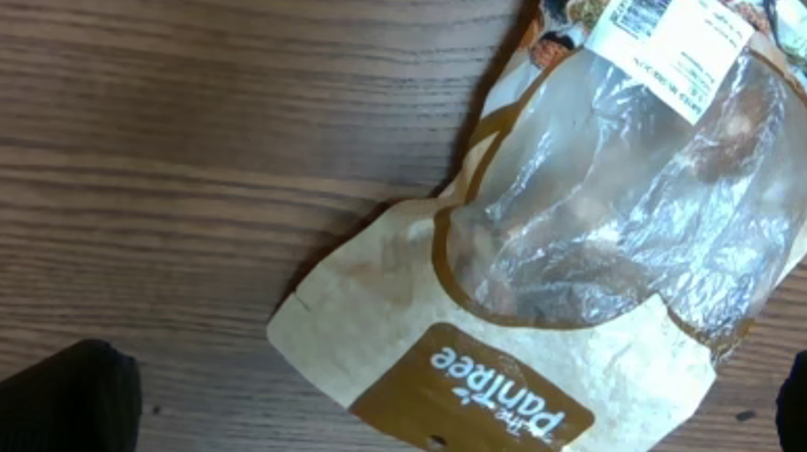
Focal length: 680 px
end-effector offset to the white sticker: 7.0 cm right; 0.8 cm up; 13.9 cm forward
